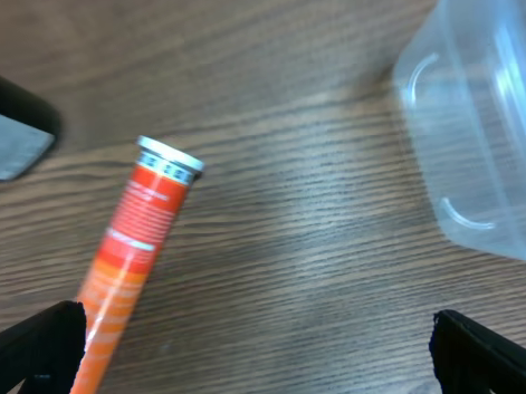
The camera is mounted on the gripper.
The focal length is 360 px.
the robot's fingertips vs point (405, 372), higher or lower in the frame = higher
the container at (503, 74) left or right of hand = right
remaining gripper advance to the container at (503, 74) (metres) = 0.04
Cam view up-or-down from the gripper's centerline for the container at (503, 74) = up
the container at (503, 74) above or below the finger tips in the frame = above
